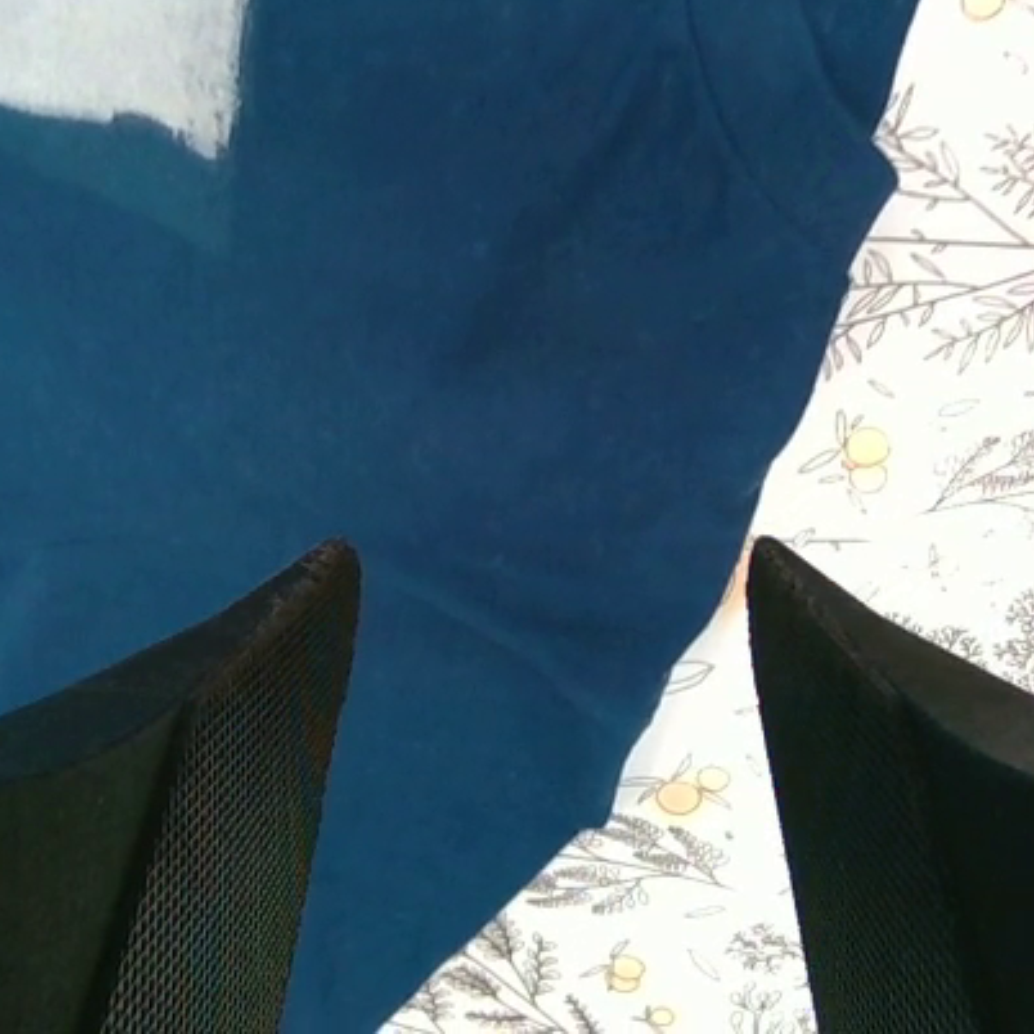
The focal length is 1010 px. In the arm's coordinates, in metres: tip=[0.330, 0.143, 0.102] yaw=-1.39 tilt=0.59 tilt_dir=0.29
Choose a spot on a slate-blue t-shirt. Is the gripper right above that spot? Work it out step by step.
Slate-blue t-shirt: at (482, 312)
Going straight down, the gripper lands at: (583, 405)
Offset right in the picture: about -0.023 m
Offset up in the picture: about 0.021 m
Picture right, in the arm's axes = (cos(yaw), sin(yaw)) = (cos(-1.39), sin(-1.39)) = (0.180, -0.984)
Picture up, in the arm's axes = (-sin(yaw), cos(yaw)) = (0.984, 0.180)
Move = offset right * picture right + offset up * picture up = -0.023 * (0.180, -0.984) + 0.021 * (0.984, 0.180) = (0.017, 0.026) m
Goal = tip + move = (0.330, 0.143) + (0.017, 0.026) = (0.347, 0.169) m
Length of the move = sqrt(0.017^2 + 0.026^2) = 0.031 m
Lined up (within 0.02 m)? 0.031 >= 0.02, so no
